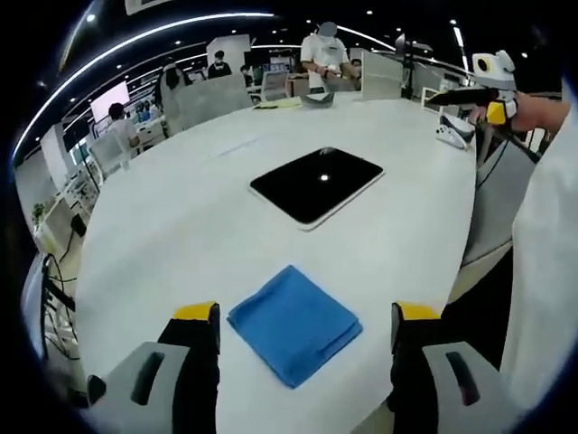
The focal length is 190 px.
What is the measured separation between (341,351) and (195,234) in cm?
25.8

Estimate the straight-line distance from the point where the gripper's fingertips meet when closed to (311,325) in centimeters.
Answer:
6.1

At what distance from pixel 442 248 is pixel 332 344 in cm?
20.3

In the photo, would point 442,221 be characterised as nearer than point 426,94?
Yes

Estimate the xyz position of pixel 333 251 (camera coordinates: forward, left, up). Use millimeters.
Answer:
(232, -42, -38)

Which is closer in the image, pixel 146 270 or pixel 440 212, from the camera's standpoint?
pixel 146 270

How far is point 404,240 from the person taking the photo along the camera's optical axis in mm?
236

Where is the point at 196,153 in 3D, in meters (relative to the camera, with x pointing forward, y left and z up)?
(0.517, 0.331, 0.217)

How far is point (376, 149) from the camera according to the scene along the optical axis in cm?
44.1

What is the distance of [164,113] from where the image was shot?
1.581 m

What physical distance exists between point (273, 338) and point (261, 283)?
6.9 centimetres

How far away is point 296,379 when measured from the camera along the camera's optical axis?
0.414 feet

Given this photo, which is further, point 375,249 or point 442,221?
point 442,221

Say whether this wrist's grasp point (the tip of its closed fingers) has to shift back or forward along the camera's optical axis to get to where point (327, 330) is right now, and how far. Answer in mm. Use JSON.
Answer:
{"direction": "forward", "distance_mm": 32}

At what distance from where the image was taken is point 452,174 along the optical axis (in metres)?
0.361

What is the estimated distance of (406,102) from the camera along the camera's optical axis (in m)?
1.186

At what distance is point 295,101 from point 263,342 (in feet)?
3.850

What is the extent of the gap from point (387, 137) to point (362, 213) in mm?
382

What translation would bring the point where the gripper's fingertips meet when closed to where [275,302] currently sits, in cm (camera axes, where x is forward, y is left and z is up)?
(5.5, 2.2, -3.1)

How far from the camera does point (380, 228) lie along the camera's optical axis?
0.254 meters

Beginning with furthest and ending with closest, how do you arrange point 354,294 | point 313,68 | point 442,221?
point 313,68, point 442,221, point 354,294

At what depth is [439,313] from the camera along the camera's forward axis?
0.510 feet

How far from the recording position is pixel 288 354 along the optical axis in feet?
0.462

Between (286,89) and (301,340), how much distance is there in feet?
10.434

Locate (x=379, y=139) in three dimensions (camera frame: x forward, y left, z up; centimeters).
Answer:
(49.2, -23.5, 24.0)

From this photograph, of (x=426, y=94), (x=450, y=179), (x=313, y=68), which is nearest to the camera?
(x=450, y=179)

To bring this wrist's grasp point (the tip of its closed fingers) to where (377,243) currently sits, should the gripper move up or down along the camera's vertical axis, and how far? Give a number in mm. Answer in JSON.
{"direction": "up", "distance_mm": 21}
